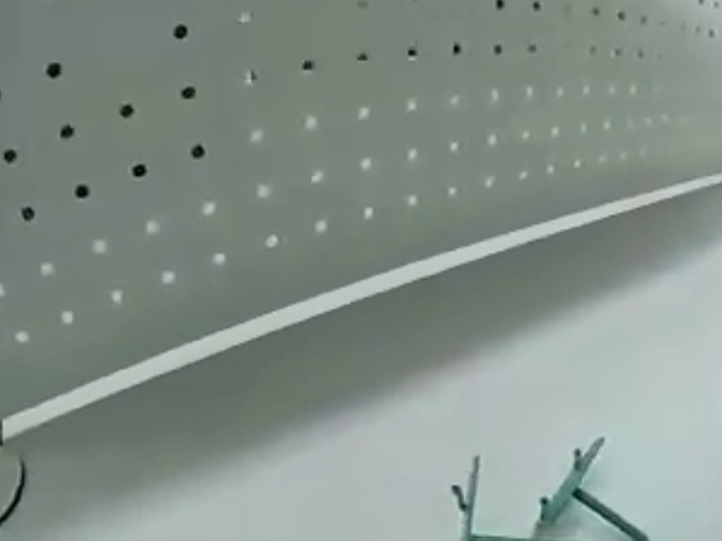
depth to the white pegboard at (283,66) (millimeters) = 204
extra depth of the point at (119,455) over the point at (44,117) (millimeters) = 33
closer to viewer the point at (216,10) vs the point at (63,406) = point at (216,10)
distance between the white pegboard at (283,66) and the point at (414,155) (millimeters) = 85
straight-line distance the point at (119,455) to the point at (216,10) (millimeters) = 188
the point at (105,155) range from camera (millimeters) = 186
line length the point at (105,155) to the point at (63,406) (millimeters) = 128
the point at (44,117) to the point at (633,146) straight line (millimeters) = 364
